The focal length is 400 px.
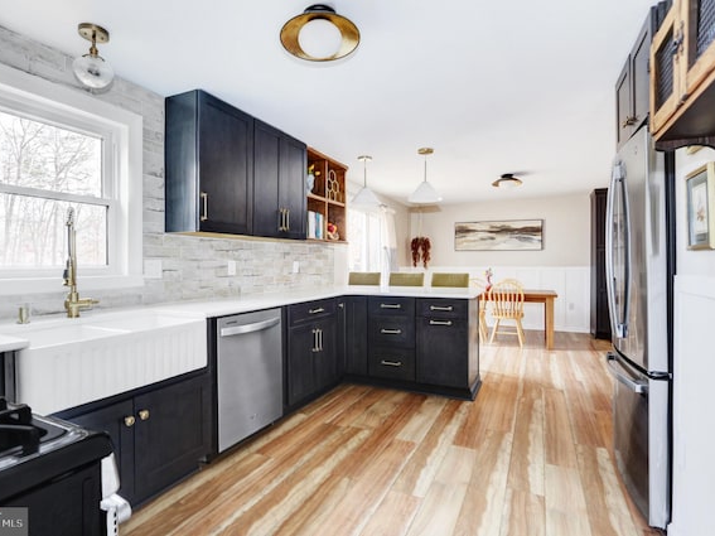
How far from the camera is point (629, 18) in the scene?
1859 mm

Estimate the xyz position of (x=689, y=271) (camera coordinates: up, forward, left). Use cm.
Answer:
(-2, 160, -130)

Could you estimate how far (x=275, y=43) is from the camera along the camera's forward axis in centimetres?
202

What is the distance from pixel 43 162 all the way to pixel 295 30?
1493 mm

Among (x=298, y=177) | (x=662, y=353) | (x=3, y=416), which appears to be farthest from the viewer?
(x=298, y=177)

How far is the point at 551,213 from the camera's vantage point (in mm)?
6916

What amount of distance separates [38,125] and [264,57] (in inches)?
48.7

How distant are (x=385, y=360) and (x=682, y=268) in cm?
232

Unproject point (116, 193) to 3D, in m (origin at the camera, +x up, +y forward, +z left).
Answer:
(0.45, 2.34, 1.45)

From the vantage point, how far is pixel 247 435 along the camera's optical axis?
2411 mm

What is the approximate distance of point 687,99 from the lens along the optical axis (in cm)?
104

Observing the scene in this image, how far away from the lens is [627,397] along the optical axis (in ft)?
6.56

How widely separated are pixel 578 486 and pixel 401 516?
953 millimetres

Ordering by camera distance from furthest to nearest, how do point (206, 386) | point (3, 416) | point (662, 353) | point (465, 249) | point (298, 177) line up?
1. point (465, 249)
2. point (298, 177)
3. point (206, 386)
4. point (662, 353)
5. point (3, 416)

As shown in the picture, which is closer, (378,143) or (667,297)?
(667,297)

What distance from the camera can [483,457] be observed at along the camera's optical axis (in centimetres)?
235

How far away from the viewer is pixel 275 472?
2.13 meters

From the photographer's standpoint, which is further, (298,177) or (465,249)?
(465,249)

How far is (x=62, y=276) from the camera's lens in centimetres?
203

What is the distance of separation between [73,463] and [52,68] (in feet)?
7.35

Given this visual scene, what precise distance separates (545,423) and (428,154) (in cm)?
265

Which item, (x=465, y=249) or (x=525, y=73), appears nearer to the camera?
(x=525, y=73)

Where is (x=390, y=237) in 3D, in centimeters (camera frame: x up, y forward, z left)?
(49, 640, -52)
